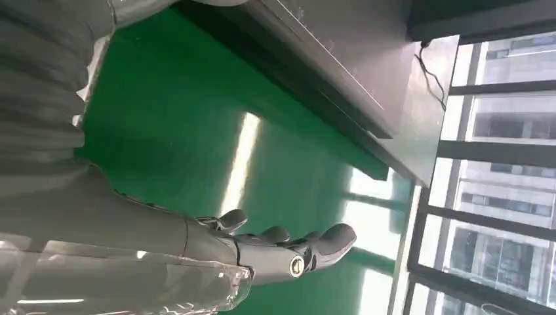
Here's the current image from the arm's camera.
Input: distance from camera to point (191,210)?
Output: 0.289 m.
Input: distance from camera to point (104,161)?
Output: 0.227 m.
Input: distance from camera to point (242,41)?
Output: 0.293 m.
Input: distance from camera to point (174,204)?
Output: 0.275 m.
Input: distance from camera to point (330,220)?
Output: 0.485 m.
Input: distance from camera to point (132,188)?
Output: 0.245 m.
